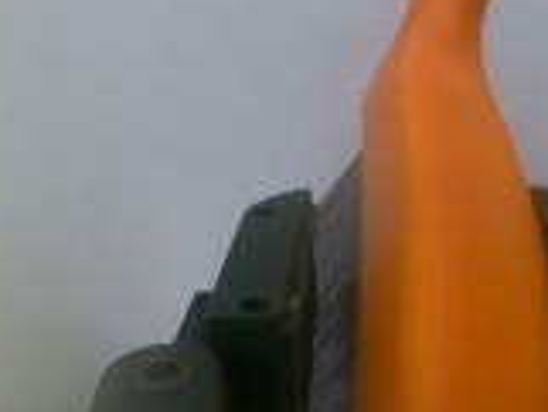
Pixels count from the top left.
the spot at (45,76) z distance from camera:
27.4 centimeters
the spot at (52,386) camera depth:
16.8 centimeters
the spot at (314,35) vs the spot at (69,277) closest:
the spot at (69,277)
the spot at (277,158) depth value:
21.6 centimeters
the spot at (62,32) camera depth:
29.8 centimeters
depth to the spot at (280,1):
29.0 centimeters
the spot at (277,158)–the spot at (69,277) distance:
6.5 centimeters
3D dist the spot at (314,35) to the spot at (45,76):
9.7 centimeters
